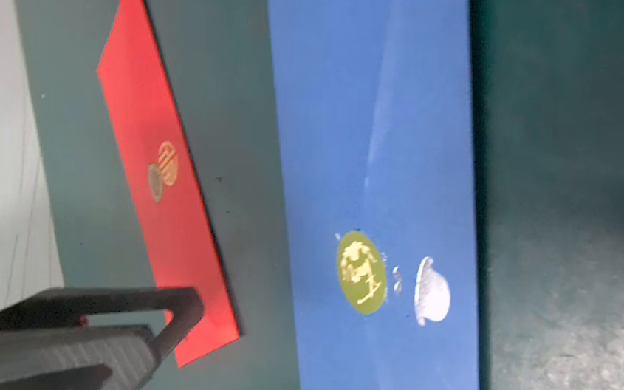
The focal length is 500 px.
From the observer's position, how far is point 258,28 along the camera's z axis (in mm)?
234

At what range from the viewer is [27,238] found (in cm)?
67.6

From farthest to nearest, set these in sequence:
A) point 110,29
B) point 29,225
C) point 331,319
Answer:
point 29,225
point 110,29
point 331,319

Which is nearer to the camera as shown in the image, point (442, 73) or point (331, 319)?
point (442, 73)

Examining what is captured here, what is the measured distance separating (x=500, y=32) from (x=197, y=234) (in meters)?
0.223

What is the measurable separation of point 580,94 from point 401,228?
75mm

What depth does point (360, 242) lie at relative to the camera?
0.191 meters

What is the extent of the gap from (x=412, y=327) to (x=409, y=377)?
0.018 meters

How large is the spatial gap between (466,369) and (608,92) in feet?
0.298

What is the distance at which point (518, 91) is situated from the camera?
0.130 meters

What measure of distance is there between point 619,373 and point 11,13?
717mm

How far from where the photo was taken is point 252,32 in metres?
0.239

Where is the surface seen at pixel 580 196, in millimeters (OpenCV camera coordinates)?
(69, 0, 117)

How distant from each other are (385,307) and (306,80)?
9.1cm

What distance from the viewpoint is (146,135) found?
359mm

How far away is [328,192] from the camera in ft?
0.671

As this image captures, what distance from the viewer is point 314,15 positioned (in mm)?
200

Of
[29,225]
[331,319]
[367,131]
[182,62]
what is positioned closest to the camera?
[367,131]

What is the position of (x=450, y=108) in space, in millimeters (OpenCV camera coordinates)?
(43, -25, 149)

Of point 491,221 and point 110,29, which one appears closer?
point 491,221

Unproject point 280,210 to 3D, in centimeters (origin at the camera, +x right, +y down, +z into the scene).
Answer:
(-1.2, 0.7, 23.6)

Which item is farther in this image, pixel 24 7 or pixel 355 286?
pixel 24 7

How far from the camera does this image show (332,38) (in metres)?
0.192
